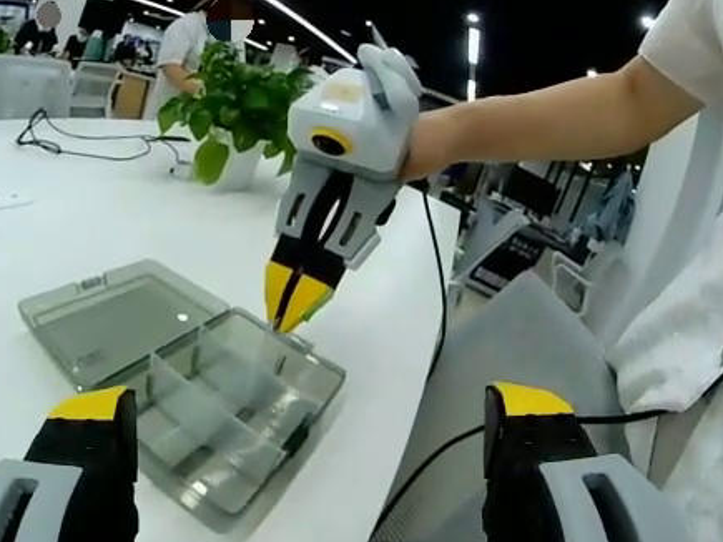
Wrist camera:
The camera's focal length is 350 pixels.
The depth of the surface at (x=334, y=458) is 250 mm.
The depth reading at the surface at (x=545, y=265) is 2542 mm.
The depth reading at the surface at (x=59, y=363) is 165 mm.
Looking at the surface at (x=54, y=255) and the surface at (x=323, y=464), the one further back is the surface at (x=54, y=255).
